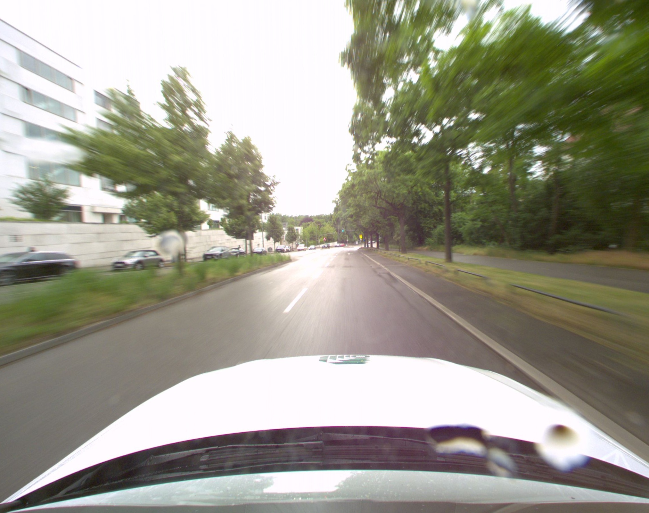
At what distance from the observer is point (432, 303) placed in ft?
23.1

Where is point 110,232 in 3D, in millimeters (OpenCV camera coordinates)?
(-19508, -2241, 29435)

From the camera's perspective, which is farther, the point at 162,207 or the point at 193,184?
the point at 162,207

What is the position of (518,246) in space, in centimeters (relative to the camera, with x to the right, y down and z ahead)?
(1137, -59, 1764)

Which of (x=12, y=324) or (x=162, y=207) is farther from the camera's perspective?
(x=162, y=207)

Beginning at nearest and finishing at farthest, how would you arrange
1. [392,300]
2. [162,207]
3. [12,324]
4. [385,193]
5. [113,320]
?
[12,324]
[113,320]
[392,300]
[385,193]
[162,207]

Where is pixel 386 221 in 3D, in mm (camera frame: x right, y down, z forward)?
(7751, -4315, 37865)

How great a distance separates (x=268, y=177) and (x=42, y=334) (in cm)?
1675

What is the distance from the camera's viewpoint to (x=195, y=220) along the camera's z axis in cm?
2748

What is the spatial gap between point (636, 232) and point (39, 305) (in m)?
20.2

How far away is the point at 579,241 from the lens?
49.1ft

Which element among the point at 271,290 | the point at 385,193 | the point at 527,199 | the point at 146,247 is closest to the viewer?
the point at 271,290

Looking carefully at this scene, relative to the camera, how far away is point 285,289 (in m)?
10.1

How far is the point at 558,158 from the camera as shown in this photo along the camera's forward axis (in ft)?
41.1

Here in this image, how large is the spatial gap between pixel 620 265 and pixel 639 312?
7707mm

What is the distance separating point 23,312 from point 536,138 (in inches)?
377

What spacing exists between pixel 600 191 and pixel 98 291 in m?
15.7

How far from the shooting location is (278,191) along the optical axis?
20399 mm

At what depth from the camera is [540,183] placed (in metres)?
19.8

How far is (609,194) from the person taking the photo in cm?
1123

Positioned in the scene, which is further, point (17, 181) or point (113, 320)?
point (17, 181)

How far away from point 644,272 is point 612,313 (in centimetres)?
644

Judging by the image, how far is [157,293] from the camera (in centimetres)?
853
